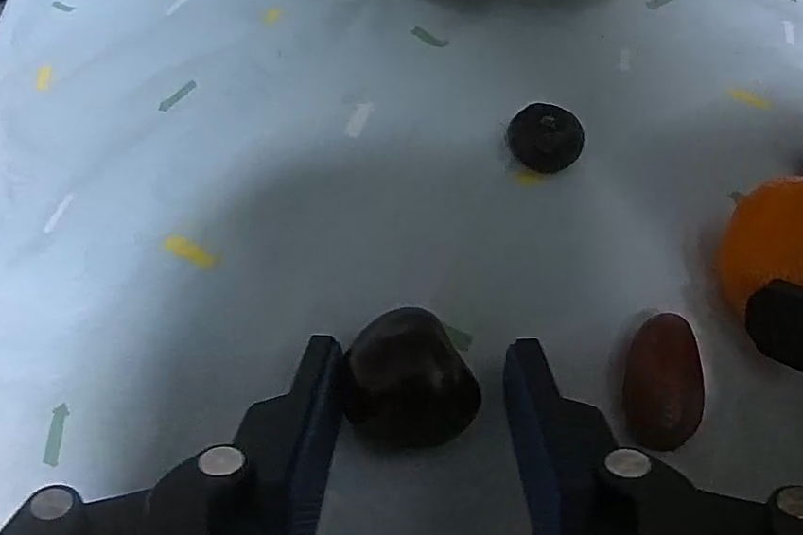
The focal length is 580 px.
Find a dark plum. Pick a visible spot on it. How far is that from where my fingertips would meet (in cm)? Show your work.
Where the fingertips would meet: at (422, 357), depth ~ 13.1 cm
Dark plum: at (412, 389), depth ~ 10.6 cm
Forward = object depth - fingertip depth = 10.6 - 13.1 = -2.5 cm
Right of the fingertips ~ -0.2 cm
Down from the fingertips ~ 0.0 cm
Straight-line distance = sqrt(forward**2 + right**2 + down**2) = sqrt((-2.5)**2 + (-0.2)**2 + 0.0**2) = 2.5 cm
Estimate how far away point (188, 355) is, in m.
0.12
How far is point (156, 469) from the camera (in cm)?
10.6
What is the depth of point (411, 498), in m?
0.11
